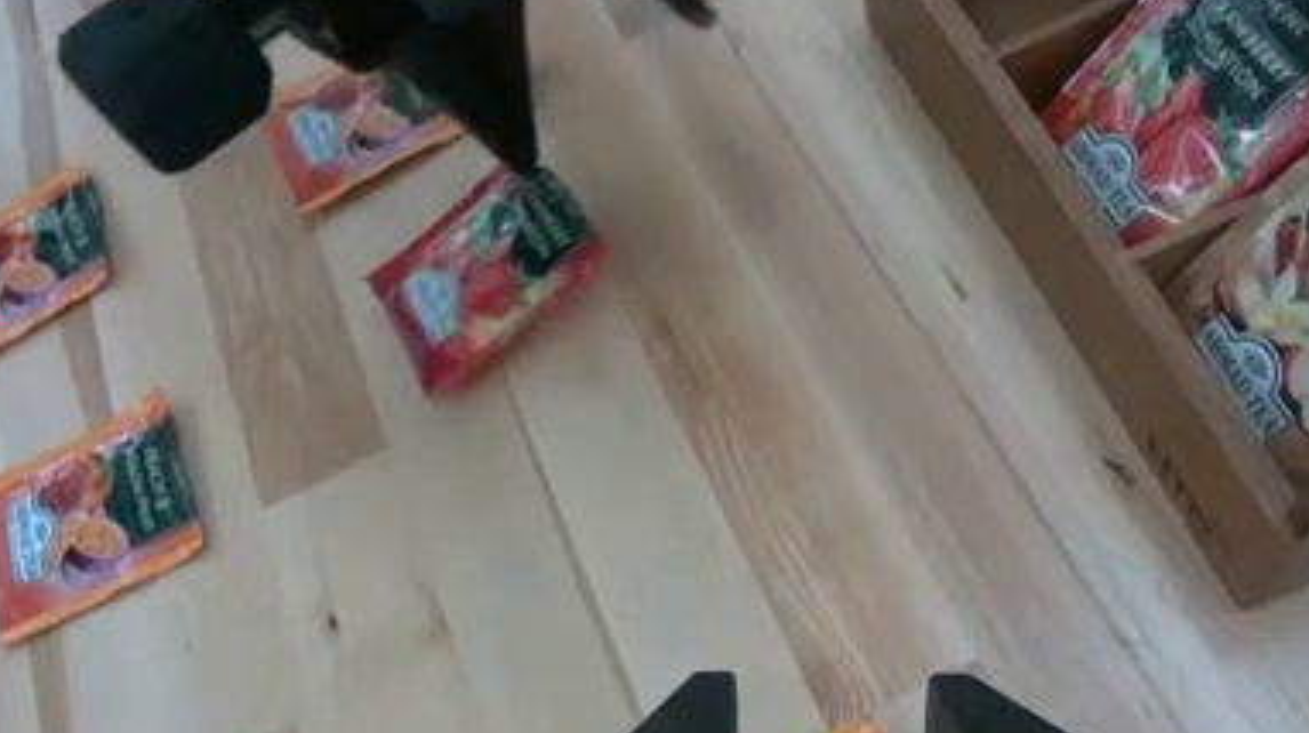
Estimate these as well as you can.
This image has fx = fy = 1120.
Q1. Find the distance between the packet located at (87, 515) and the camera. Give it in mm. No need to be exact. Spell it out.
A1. three hundred sixty-nine millimetres

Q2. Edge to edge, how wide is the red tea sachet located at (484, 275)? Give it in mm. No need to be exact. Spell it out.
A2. seventy-two millimetres

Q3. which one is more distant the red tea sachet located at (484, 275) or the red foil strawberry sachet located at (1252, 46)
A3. the red tea sachet

